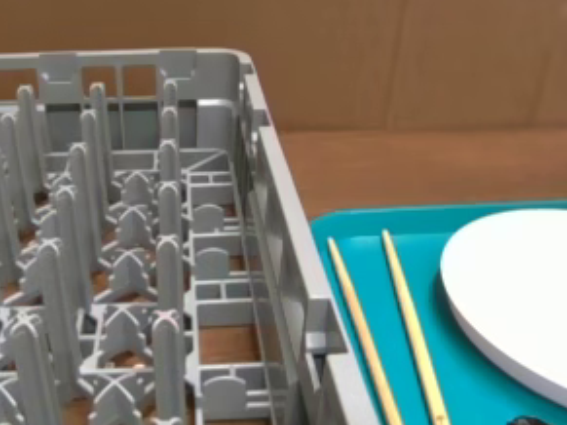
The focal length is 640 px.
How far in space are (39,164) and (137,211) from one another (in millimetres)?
112

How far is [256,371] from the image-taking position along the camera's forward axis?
0.313 m

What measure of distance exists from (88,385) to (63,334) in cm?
2.9

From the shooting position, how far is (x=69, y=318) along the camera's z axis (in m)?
0.295

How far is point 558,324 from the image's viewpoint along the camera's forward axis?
0.375 m

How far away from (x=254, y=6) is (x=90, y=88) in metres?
0.166

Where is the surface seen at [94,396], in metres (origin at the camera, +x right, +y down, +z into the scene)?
(-0.092, 0.089, 0.296)

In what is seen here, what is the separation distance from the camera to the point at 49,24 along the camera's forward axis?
0.552 m

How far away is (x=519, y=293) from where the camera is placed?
398 millimetres

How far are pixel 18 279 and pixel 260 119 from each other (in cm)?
18.2

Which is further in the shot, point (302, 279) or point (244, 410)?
point (244, 410)

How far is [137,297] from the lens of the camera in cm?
37.2

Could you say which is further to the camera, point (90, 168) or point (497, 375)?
point (90, 168)

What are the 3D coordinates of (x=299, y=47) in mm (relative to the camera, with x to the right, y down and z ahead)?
(12, -150, 585)

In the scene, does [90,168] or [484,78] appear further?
[484,78]

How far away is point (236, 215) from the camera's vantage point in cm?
45.7

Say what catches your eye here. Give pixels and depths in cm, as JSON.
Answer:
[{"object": "chopsticks", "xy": [425, 377], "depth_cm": 33.3}]

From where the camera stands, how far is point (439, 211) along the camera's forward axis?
18.23 inches
